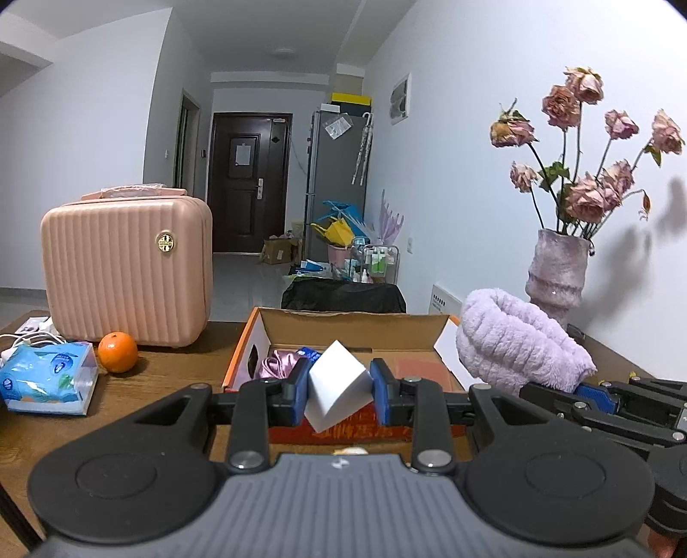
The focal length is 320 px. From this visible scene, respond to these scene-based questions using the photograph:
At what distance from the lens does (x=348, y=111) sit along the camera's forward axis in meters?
2.83

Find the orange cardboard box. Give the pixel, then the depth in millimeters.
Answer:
(343, 320), 519 millimeters

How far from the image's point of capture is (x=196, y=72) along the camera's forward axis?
2.96 metres

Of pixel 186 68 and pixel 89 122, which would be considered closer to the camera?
pixel 89 122

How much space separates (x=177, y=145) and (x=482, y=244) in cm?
322.3

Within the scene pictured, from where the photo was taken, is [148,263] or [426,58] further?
[426,58]

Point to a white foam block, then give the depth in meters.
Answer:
(338, 381), 0.126 meters

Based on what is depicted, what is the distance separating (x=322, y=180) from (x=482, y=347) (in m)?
2.95

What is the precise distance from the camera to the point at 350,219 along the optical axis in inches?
96.56

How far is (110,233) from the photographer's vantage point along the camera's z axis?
0.38 metres

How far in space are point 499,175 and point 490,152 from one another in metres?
0.12

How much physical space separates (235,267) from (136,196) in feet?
12.22

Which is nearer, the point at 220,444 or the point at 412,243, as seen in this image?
the point at 220,444

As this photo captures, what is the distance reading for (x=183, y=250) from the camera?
41.7cm

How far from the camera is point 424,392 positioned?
0.10 m

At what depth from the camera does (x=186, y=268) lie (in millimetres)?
427

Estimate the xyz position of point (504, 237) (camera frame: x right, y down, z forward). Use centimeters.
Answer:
(60.5, -18.6, 108.1)

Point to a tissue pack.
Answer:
(44, 378)

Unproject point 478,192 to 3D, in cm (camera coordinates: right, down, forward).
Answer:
(57.8, -40.2, 123.3)

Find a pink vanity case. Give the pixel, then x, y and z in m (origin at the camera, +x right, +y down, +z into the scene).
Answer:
[128, 266], at (-0.318, -0.031, 0.402)

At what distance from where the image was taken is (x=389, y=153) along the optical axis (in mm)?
2353
